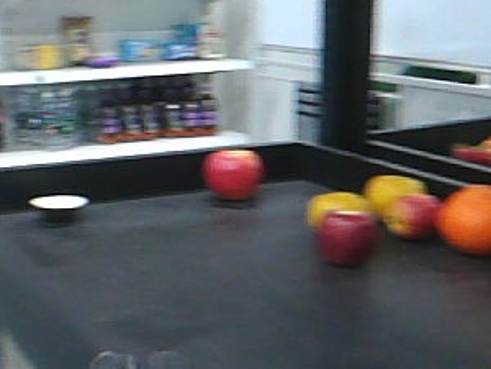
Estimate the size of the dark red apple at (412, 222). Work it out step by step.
Actual size ≈ 6.4 cm
Edge pixels: (412, 194), (412, 238)
Size in the image = 238 − 194 = 44 px
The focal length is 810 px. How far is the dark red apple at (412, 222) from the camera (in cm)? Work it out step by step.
Distance from the camera = focal length × actual size ÷ size in the image = 810 × 6.4 ÷ 44 = 117.8 cm
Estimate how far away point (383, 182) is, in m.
1.258
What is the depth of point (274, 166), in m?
1.533
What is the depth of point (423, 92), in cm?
224.2
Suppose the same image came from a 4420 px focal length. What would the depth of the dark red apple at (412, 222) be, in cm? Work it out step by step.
Distance from the camera = focal length × actual size ÷ size in the image = 4420 × 6.4 ÷ 44 = 642.9 cm
